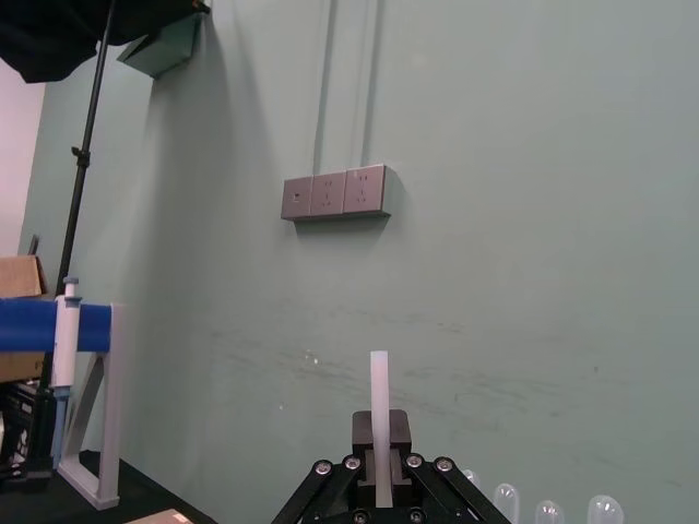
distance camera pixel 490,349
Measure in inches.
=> Somewhere near 25.8 in.
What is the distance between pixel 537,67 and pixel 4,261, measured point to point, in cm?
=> Estimated: 179.3 cm.
